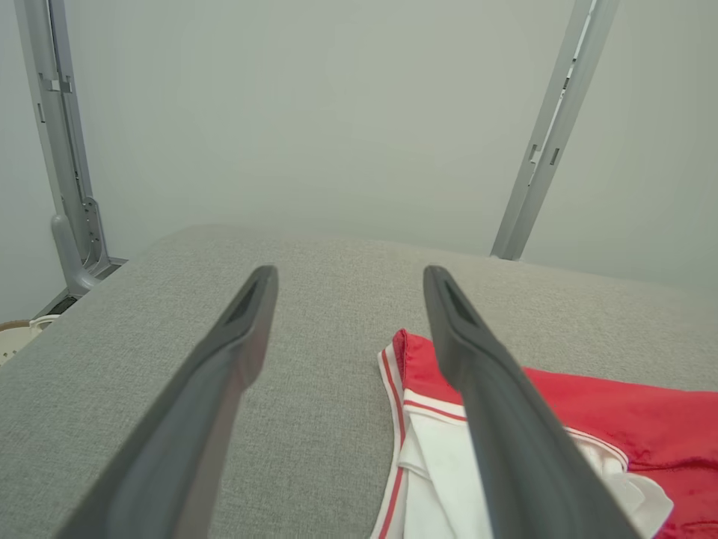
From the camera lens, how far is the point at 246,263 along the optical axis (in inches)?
17.01

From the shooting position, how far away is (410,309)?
1.277 feet

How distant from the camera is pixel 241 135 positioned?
0.76m

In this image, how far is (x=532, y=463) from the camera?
2.32 inches

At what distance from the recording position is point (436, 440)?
0.24 m

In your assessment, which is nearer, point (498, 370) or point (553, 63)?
point (498, 370)

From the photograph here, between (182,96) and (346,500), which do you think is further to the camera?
(182,96)

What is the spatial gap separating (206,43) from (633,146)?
89.1cm

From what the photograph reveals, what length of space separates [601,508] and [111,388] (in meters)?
0.31

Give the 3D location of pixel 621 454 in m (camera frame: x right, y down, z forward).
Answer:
(0.177, 0.124, 0.251)

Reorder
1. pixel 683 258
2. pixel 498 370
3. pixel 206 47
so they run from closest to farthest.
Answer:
pixel 498 370 < pixel 206 47 < pixel 683 258

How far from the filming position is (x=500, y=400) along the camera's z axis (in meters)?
0.07

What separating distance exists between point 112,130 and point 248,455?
82.6 centimetres

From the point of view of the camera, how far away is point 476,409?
7.3 centimetres

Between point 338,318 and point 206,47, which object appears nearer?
point 338,318

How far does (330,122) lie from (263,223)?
28.0cm

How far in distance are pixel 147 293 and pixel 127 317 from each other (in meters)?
0.04

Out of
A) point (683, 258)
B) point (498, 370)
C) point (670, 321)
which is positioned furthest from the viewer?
point (683, 258)

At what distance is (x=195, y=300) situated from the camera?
0.36 m

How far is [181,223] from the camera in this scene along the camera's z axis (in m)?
0.86

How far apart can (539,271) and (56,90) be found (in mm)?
977

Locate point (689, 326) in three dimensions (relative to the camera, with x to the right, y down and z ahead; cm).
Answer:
(40.6, 7.0, 45.7)

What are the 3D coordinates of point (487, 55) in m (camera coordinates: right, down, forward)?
(0.244, -0.408, 0.685)
